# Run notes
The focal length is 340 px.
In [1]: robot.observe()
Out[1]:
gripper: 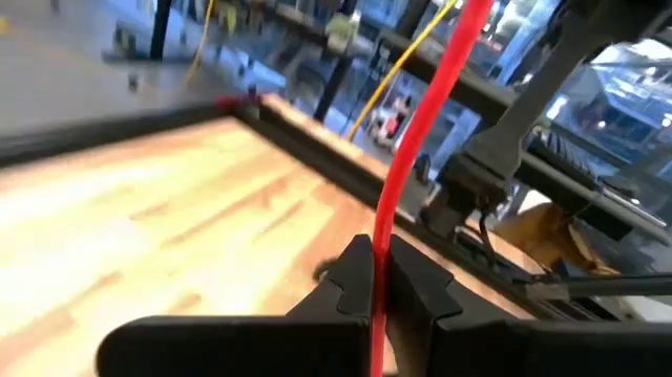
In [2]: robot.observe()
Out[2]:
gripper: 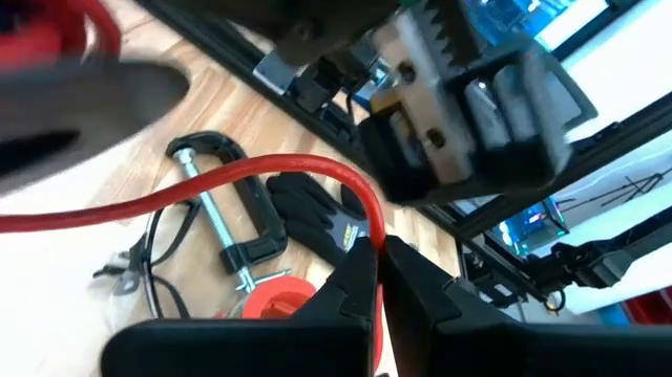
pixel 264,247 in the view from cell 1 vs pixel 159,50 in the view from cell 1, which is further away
Pixel 159,50 in the view from cell 1.
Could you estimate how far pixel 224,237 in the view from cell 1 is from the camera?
Approximately 33.2 cm.
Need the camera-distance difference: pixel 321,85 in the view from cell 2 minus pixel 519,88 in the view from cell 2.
Approximately 38.6 cm.
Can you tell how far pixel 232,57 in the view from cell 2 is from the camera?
Approximately 45.4 cm.
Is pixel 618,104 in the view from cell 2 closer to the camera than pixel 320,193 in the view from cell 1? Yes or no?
No.
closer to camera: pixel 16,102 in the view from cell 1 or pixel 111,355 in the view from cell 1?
Pixel 111,355 in the view from cell 1.
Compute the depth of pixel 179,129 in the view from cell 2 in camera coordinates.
Approximately 34.9 cm.
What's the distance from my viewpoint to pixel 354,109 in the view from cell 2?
Approximately 59.3 cm.
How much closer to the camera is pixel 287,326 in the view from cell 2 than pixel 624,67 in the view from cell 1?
277.2 cm.
